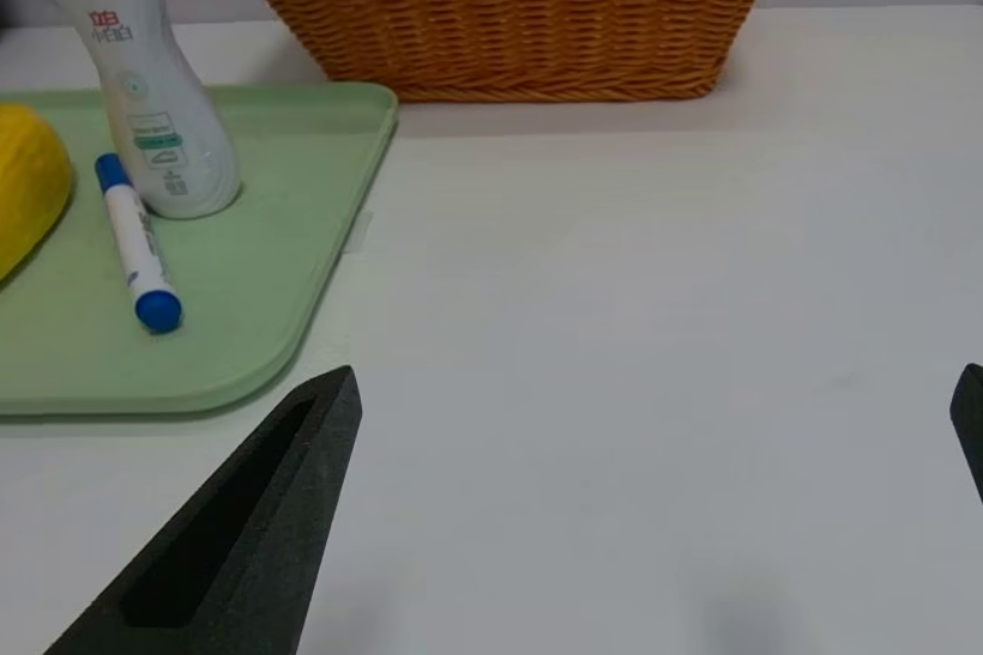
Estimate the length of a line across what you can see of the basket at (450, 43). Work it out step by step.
True size ≈ 23.4 cm
Opposite edges: (302, 44), (730, 44)
Apparent size = 730 - 302 = 428 px
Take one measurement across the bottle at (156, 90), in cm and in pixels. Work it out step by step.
True size ≈ 4.0 cm
Opposite edges: (107, 113), (194, 73)
Apparent size = √((194 - 107)² + (113 - 73)²) = 96 px
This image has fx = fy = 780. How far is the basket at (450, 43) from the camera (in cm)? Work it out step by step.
Distance = focal length × true size / apparent size = 780 × 23.4 / 428 = 42.6 cm
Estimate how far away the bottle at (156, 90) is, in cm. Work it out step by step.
Distance = focal length × true size / apparent size = 780 × 4.0 / 96 = 32.5 cm
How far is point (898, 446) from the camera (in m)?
0.251
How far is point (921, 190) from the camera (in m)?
0.367
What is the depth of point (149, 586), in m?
0.078
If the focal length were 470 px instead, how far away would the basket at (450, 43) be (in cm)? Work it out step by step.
Distance = focal length × true size / apparent size = 470 × 23.4 / 428 = 25.7 cm
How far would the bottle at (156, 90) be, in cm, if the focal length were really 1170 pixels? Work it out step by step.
Distance = focal length × true size / apparent size = 1170 × 4.0 / 96 = 48.8 cm
